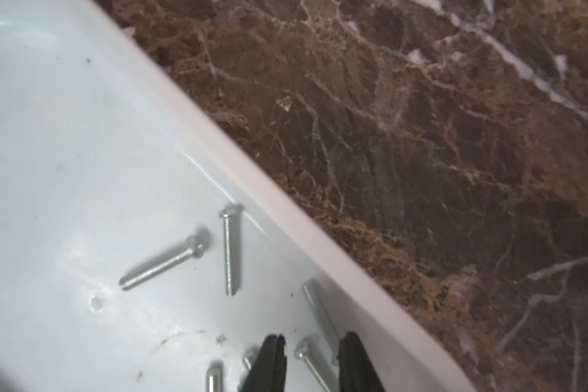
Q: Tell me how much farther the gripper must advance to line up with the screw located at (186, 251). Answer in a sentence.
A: The forward distance from the fingertips along the tool axis to the screw located at (186, 251) is 3.4 centimetres.
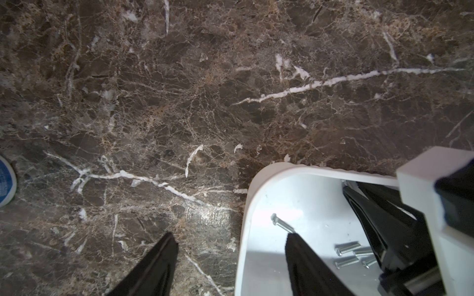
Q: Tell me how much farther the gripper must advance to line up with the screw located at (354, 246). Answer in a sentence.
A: The forward distance from the fingertips along the tool axis to the screw located at (354, 246) is 7.9 centimetres.
